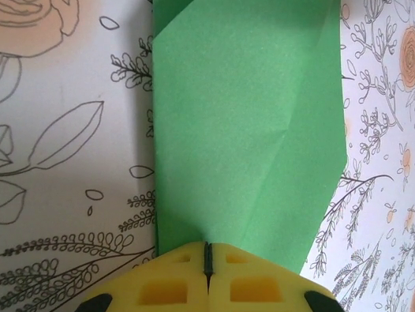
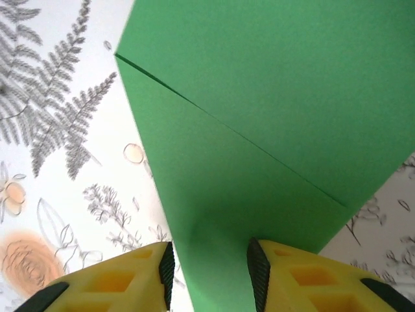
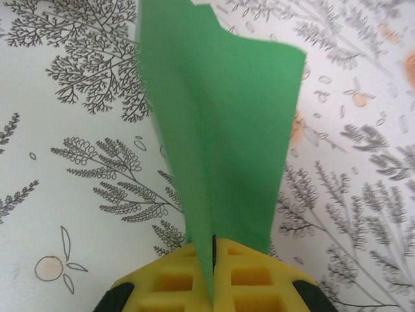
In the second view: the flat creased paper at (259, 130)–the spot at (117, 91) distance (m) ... 0.055
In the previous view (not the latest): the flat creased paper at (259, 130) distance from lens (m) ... 0.085
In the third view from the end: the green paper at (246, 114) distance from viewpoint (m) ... 0.087
